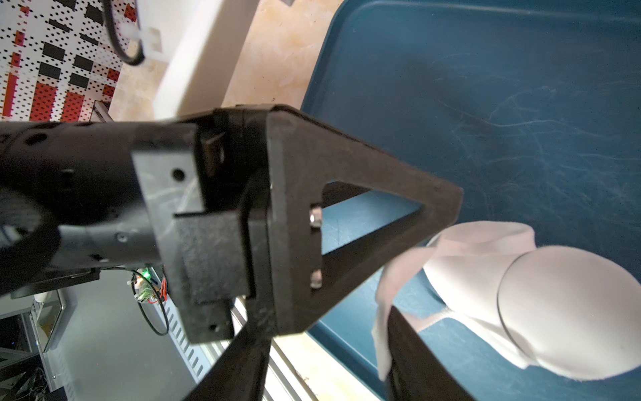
In the left-right direction, how far is the ragged dough at x=486, y=239 from the fingers?
The left/right displacement of the ragged dough at x=486, y=239 relative to the tool tip is 10.5 centimetres to the right.
How far off is the round-edged wrapper at x=571, y=313 from whoever took this picture?
From the look of it, the round-edged wrapper at x=571, y=313 is 12.5 centimetres from the camera.
What is the forward (approach-axis) distance from the jaw tips to the ragged dough at x=486, y=239?
The gripper's remaining advance to be level with the ragged dough at x=486, y=239 is 5.6 centimetres.
how much to nudge the hand left or right for the round-edged wrapper at x=571, y=313
Compared with the fingertips, the round-edged wrapper at x=571, y=313 sits off to the side by 13.9 centimetres to the right.
